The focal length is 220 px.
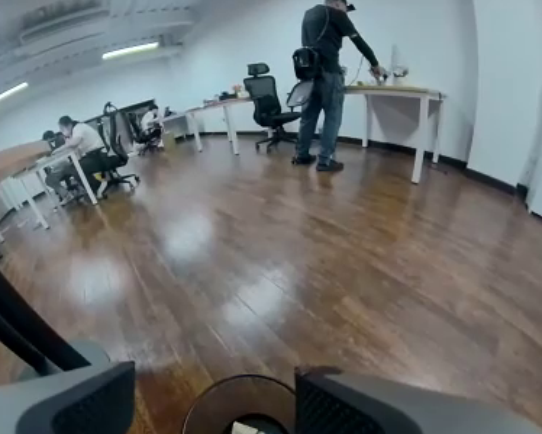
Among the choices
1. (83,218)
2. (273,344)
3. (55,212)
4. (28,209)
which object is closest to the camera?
(273,344)

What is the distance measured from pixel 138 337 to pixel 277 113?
128.67 inches

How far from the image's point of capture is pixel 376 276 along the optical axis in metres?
0.93

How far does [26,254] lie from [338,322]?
279.0 centimetres

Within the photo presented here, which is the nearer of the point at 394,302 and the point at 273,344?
the point at 273,344

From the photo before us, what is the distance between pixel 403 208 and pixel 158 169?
128.26 inches

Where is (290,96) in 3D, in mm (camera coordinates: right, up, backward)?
(205, 1066, -1952)

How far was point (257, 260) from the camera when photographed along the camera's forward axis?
3.515 ft

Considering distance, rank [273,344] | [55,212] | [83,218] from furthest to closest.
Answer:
[55,212] → [83,218] → [273,344]

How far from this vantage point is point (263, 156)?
2.90 m

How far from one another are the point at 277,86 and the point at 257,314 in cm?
375.8

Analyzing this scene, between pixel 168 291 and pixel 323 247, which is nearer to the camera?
pixel 168 291

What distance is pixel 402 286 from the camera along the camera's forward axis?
2.852 ft

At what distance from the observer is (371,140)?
2.92m

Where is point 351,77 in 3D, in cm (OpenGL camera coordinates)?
(106.8, 176.0, -270.8)

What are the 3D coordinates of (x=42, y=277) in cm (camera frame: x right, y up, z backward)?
(-167.5, -38.0, -103.3)

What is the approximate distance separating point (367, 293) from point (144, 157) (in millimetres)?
5303

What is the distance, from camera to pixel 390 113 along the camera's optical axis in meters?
2.60

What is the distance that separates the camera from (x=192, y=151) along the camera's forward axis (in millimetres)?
3998

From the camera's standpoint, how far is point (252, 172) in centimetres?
234.9

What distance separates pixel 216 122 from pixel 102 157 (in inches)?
142.97

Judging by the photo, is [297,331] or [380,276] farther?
[380,276]

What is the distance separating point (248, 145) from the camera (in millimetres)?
3608
